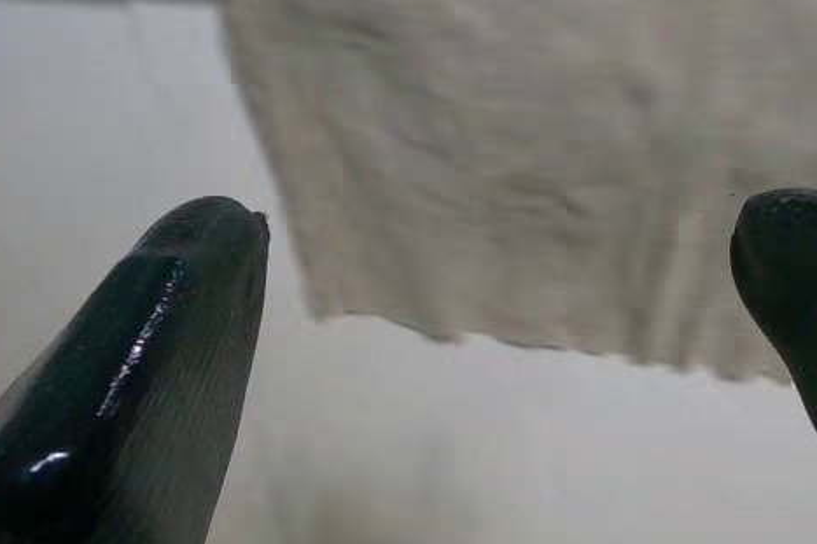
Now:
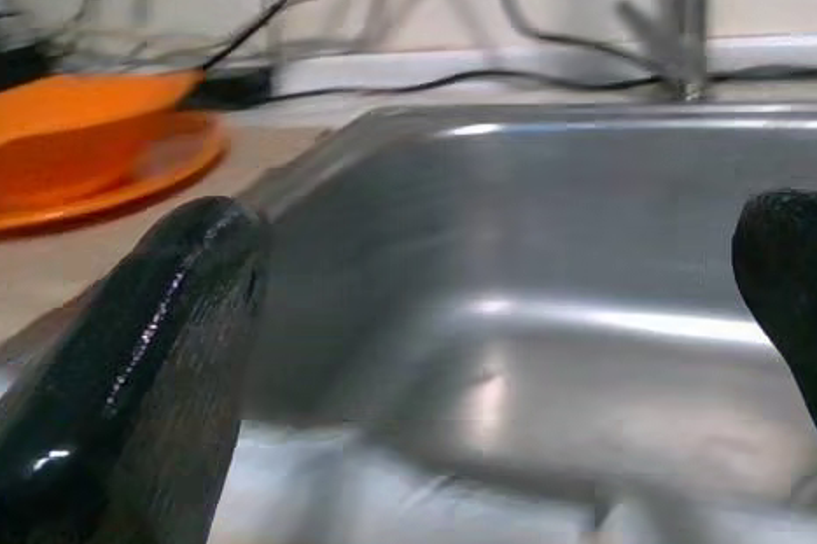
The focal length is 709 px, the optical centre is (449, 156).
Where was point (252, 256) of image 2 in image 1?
on the gripper
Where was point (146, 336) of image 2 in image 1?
on the gripper
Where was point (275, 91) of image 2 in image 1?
out of view
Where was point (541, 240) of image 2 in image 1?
out of view
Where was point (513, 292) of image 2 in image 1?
out of view
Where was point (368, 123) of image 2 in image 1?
out of view
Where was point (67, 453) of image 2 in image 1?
on the gripper
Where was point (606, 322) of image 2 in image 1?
out of view
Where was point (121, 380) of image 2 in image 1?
on the gripper
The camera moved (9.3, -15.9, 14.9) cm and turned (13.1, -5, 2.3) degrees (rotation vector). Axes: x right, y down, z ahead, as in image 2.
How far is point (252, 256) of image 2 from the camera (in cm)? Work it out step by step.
In image 1: it moves with the camera, so can't triangulate
Depth by eye: about 9.2 cm
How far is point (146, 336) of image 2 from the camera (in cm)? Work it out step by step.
In image 1: it moves with the camera, so can't triangulate
Depth by eye: about 6.5 cm
